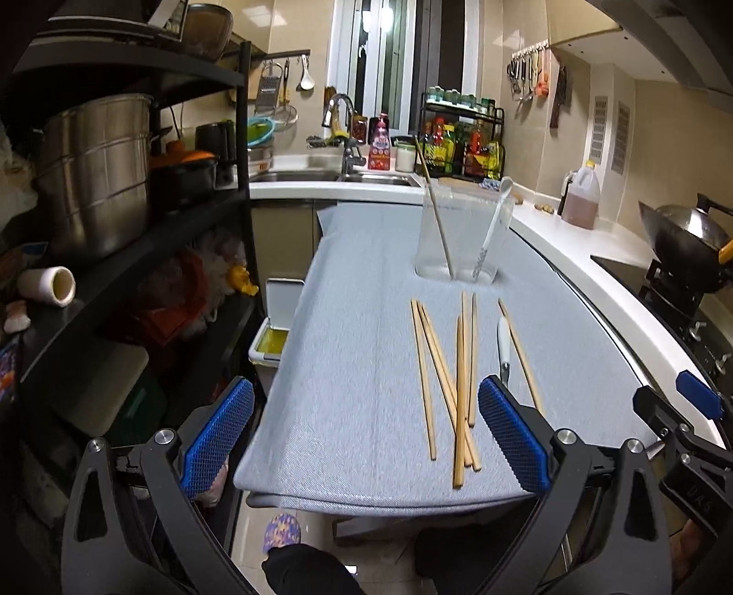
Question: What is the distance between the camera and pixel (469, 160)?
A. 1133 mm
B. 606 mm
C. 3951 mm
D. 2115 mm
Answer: A. 1133 mm

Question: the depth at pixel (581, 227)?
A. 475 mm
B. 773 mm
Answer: B. 773 mm

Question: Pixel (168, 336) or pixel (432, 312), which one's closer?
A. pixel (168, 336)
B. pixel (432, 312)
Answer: B. pixel (432, 312)

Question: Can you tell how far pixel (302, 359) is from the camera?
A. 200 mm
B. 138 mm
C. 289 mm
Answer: C. 289 mm

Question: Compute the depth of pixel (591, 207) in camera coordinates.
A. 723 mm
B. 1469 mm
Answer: A. 723 mm

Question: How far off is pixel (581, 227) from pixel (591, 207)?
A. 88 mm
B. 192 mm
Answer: A. 88 mm

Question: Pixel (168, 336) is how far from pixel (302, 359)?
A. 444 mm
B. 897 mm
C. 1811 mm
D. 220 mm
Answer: A. 444 mm

